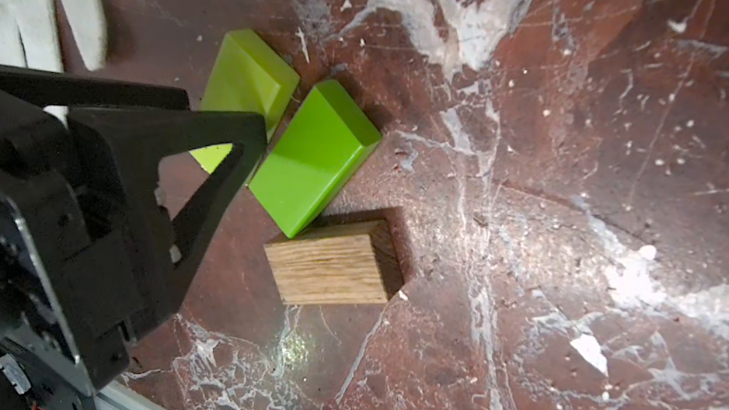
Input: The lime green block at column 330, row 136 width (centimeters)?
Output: 3.2 centimetres.
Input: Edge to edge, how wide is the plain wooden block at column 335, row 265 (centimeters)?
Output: 3.3 centimetres.
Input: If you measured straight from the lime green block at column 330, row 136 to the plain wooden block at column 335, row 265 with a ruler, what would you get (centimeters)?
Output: 5.3 centimetres.
